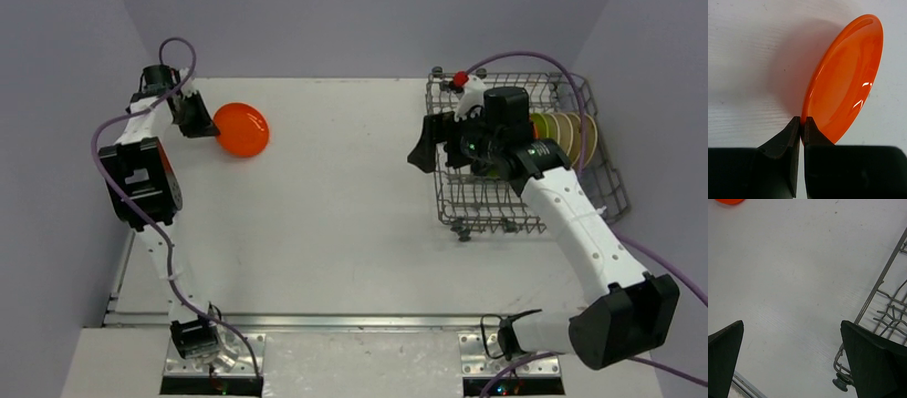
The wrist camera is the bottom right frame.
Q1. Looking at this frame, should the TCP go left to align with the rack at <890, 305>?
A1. nope

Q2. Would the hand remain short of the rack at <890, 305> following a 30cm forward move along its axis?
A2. nope

